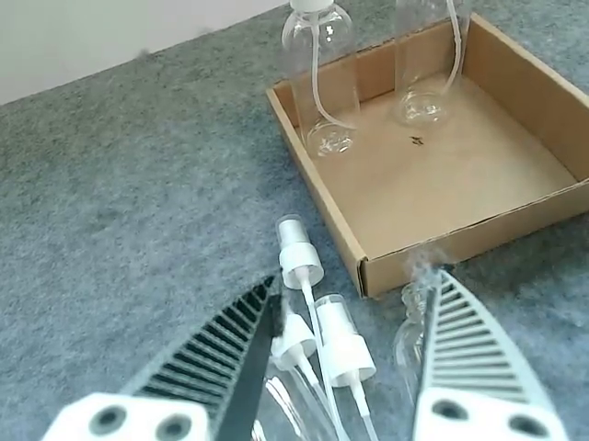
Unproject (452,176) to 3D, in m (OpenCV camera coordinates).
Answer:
(0.099, -0.027, 0.260)

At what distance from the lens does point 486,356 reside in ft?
0.29

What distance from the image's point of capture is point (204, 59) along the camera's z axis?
39.2 cm

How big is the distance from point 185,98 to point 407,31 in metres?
0.20

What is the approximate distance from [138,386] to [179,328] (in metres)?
0.16

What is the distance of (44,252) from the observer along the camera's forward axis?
0.29 meters

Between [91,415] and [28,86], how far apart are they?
1.422 ft

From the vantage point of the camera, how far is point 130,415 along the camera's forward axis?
0.08 meters

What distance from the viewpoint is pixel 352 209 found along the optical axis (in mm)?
260

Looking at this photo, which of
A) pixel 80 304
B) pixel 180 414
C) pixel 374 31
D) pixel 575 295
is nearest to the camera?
pixel 180 414

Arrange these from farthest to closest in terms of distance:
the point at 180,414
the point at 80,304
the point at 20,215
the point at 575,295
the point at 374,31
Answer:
the point at 374,31
the point at 20,215
the point at 80,304
the point at 575,295
the point at 180,414

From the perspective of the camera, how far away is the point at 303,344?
20.1 centimetres

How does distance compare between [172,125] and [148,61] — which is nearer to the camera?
[172,125]

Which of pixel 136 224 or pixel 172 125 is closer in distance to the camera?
pixel 136 224

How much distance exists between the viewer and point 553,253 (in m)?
0.22

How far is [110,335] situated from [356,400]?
0.15 m

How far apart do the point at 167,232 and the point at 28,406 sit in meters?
0.12

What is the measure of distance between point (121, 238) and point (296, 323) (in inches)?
5.77

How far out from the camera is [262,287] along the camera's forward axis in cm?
12.6

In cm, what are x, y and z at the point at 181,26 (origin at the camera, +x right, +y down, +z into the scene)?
(-11.0, -18.9, 40.8)

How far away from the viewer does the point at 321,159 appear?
288 millimetres

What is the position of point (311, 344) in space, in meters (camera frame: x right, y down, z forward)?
(0.008, 0.061, 0.202)

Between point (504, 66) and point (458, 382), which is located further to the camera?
point (504, 66)
